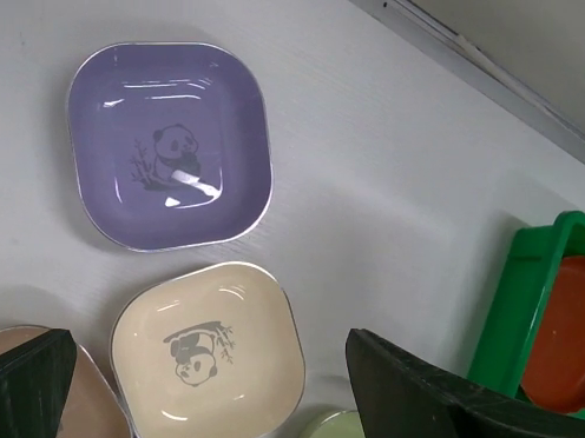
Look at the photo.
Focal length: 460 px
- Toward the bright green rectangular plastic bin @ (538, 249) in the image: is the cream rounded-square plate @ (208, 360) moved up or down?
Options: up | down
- up
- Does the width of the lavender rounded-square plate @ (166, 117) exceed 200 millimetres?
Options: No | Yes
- No
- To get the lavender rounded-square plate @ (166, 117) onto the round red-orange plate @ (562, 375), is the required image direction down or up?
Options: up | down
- down
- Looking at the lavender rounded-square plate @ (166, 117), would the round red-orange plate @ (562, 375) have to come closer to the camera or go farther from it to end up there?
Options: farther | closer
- closer
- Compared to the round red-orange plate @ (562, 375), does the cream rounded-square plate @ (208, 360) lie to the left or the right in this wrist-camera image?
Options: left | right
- left
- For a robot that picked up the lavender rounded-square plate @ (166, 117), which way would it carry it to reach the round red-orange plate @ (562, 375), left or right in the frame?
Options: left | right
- right
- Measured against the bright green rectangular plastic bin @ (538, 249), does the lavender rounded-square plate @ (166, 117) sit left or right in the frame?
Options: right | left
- left
